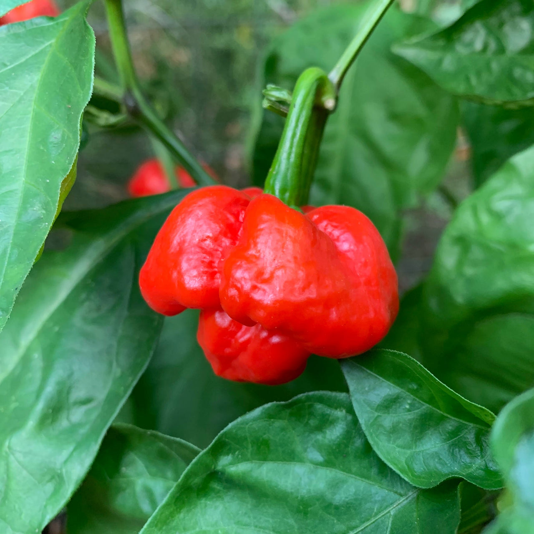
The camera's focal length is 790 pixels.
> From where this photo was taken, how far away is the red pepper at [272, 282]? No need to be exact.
122 millimeters
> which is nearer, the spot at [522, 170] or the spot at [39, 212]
The spot at [39, 212]
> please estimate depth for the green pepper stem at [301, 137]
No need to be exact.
138 millimeters
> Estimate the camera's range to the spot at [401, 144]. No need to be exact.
205 millimeters
